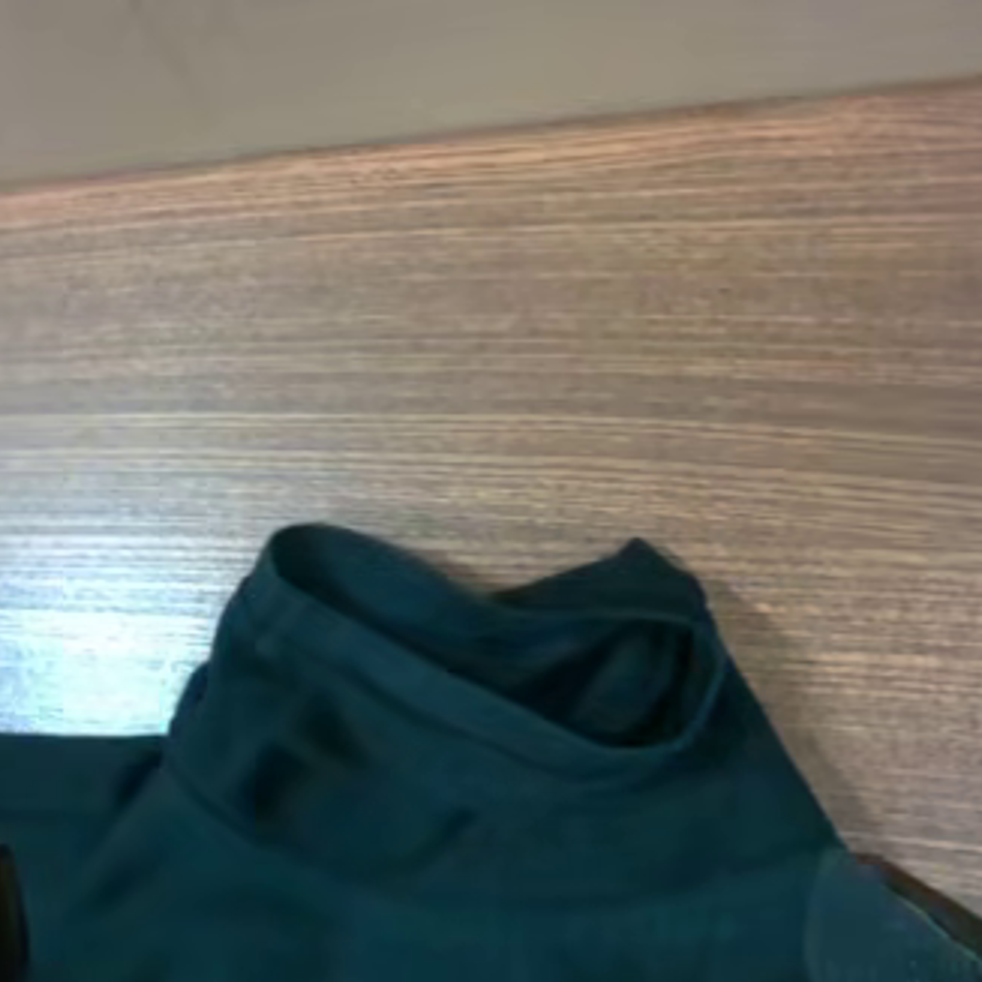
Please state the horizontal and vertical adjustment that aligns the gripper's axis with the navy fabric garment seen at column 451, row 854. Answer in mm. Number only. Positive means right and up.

3, -112

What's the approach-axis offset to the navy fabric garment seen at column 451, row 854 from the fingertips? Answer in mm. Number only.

128

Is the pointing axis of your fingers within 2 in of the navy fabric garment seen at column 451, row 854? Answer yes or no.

No

